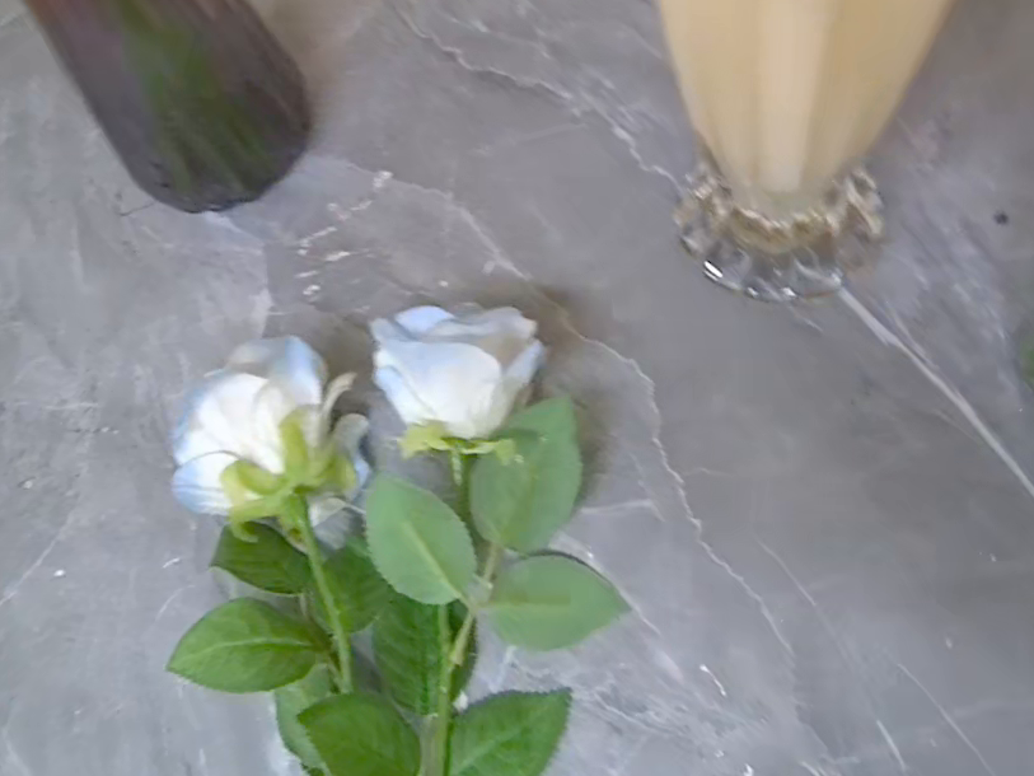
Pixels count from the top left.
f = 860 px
Prompt: In image terms, which way, right or left, should the gripper shift to go from the purple-brown vase over to the green leaf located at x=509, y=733?
Response: Right.

Prompt: Tap the purple-brown vase on its left side, camera view. Does the purple-brown vase end up closer or farther, relative to the green leaf?
Response: Closer.

